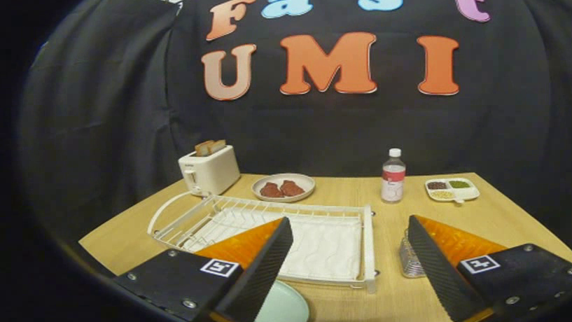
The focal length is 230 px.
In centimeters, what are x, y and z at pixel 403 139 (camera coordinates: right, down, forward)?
(41.8, -8.4, 74.0)

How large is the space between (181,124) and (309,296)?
105.9 centimetres

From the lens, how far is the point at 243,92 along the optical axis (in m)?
0.916

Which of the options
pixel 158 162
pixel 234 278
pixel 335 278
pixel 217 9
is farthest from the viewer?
pixel 158 162

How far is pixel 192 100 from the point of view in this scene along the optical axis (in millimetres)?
1023

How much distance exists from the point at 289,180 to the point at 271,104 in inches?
13.71

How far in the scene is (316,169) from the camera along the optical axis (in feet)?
2.923

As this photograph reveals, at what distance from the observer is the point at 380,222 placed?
1.640ft

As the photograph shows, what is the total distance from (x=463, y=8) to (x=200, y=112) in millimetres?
1275

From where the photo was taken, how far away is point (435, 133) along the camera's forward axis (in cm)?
69.2

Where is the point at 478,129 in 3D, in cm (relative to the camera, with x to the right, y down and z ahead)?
(70.8, -12.5, 62.5)

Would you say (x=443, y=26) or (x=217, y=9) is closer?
(x=443, y=26)

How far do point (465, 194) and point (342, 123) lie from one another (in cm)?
50.9

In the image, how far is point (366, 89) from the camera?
2.409 ft

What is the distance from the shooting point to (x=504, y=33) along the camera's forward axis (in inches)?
17.64

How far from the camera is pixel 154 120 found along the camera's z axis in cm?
104.5

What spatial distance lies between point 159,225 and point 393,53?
0.985m

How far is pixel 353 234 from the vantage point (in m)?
0.452

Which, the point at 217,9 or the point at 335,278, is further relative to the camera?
the point at 217,9

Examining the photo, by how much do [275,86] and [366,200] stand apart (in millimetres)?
586

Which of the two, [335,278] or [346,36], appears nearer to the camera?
[335,278]

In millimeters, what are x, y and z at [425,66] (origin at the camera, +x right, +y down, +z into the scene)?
(477, -386, 633)

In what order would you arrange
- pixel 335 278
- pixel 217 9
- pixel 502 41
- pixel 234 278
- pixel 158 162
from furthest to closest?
pixel 158 162 > pixel 217 9 > pixel 502 41 > pixel 335 278 > pixel 234 278
